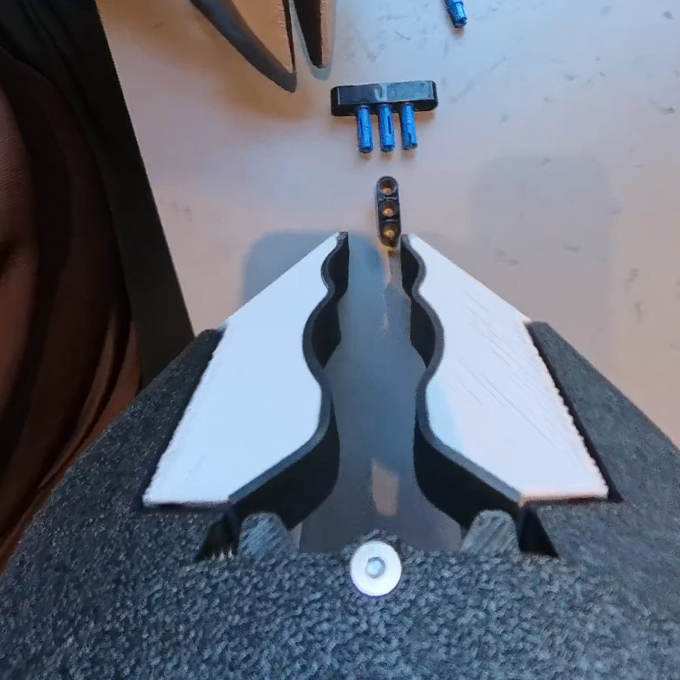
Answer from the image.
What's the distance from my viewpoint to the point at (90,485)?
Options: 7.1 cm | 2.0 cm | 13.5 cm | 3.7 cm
7.1 cm
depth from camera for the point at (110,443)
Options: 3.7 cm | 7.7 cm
7.7 cm
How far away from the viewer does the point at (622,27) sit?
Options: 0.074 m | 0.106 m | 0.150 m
0.150 m
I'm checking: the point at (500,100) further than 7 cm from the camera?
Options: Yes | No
Yes
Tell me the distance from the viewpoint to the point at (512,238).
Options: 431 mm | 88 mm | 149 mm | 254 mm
149 mm
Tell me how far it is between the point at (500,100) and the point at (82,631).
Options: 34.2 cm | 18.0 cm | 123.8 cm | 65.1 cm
18.0 cm
